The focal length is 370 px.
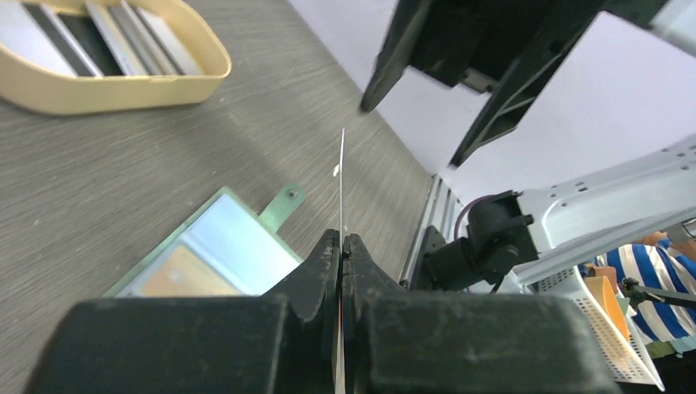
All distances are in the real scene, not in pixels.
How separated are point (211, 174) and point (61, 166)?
110 mm

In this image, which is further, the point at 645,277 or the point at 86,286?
the point at 645,277

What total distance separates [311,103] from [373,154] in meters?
0.13

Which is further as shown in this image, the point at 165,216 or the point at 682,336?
the point at 682,336

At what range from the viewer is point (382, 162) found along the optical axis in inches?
23.75

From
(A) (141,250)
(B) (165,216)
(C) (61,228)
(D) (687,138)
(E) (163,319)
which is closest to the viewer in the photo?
(E) (163,319)

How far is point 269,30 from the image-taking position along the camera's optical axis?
0.56 metres

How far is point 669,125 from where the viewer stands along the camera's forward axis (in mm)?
609

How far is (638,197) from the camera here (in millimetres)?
371

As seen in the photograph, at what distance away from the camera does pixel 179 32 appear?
360 millimetres

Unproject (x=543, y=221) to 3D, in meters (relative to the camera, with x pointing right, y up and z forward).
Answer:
(0.214, -0.027, 0.397)

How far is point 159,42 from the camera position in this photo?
316 mm

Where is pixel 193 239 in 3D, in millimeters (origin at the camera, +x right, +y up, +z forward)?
(-111, -31, 260)

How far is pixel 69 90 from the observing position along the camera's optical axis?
0.23 metres

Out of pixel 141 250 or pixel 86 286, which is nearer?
pixel 86 286

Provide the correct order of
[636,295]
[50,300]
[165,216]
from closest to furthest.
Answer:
[50,300], [165,216], [636,295]

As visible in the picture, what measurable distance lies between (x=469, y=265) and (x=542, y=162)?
0.36 metres

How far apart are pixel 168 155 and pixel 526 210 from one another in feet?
1.23

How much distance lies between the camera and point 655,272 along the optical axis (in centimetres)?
123.2

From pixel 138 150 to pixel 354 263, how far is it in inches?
9.60

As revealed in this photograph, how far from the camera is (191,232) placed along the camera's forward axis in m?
0.26

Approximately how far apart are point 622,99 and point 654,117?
60 millimetres

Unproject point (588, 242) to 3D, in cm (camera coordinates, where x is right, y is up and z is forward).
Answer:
(47.3, -9.0, 71.1)
